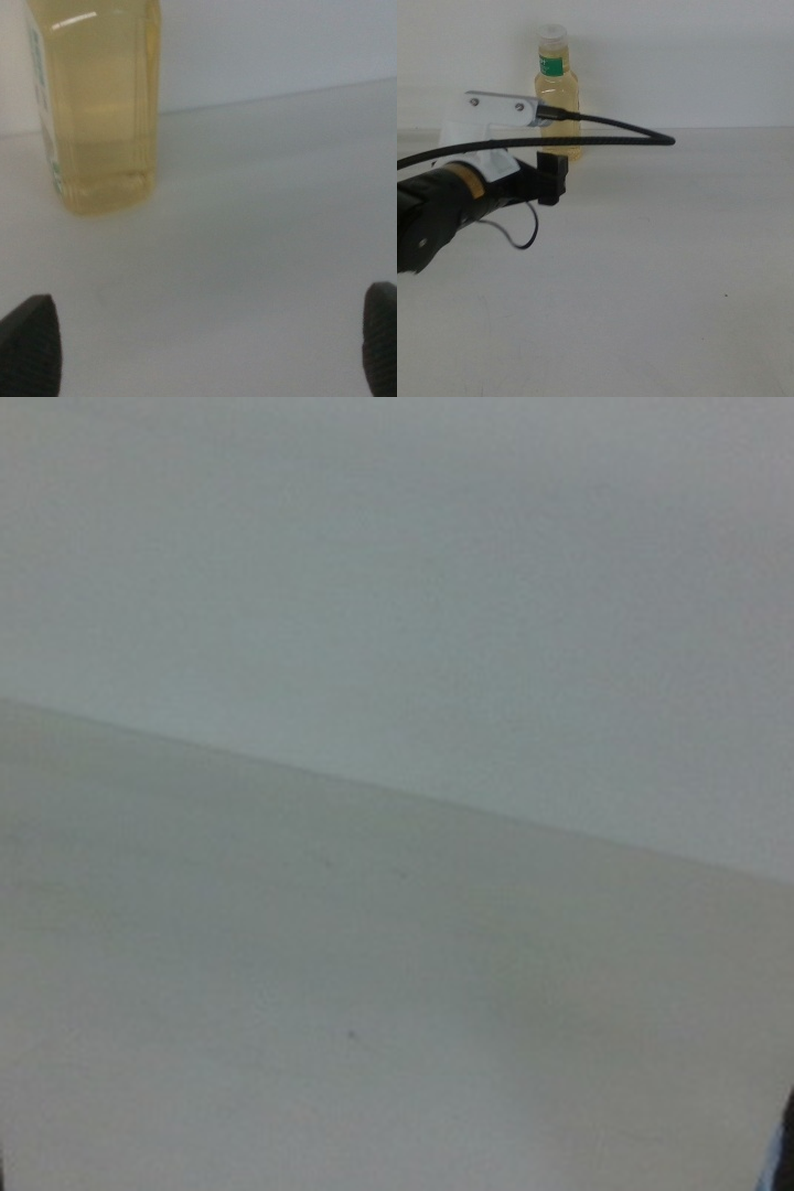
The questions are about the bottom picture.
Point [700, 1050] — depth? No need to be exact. Its depth is about 50cm.
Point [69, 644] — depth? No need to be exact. Its depth is about 65cm.
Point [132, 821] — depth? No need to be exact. Its depth is about 57cm.
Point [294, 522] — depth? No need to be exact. Its depth is about 61cm.
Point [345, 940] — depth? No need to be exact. Its depth is about 52cm.
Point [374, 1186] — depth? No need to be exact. Its depth is about 39cm.
